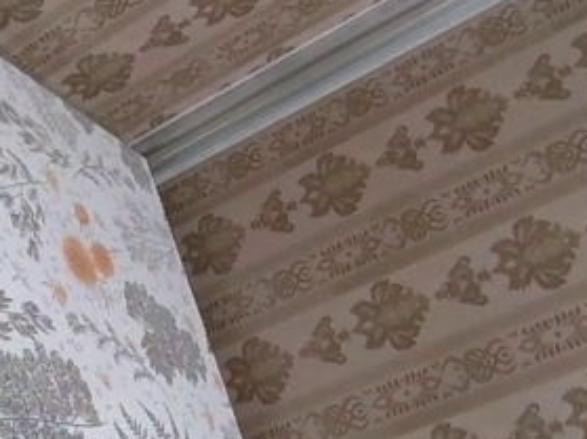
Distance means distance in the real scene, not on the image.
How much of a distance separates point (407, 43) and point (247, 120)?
0.558 feet

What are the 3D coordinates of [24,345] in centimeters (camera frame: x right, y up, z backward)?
(-15.6, -7.3, -45.6)

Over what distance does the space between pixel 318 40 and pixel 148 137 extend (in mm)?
195

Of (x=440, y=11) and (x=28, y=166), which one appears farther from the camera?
(x=440, y=11)

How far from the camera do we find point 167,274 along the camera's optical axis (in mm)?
743

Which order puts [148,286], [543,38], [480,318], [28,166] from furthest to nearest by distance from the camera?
[543,38]
[480,318]
[148,286]
[28,166]

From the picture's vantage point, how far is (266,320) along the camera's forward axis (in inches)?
31.80

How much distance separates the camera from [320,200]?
826 millimetres

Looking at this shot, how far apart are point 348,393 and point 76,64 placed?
38.7 cm

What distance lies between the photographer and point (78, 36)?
2.272 ft

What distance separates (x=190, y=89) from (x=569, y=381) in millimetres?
439

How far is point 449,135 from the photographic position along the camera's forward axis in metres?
0.80

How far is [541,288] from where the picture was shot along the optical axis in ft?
2.43

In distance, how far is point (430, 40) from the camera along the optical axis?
834 mm

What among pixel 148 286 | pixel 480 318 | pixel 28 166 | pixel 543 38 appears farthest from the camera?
pixel 543 38

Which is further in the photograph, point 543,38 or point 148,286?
point 543,38

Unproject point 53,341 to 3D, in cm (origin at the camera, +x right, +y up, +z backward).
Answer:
(-14.8, -7.5, -49.1)

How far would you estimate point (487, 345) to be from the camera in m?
0.74

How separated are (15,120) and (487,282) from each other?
16.84 inches

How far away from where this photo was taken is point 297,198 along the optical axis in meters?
0.83

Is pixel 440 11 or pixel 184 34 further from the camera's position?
pixel 440 11

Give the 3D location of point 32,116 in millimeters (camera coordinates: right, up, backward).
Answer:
(-201, 80, -620)

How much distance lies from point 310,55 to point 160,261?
0.850ft
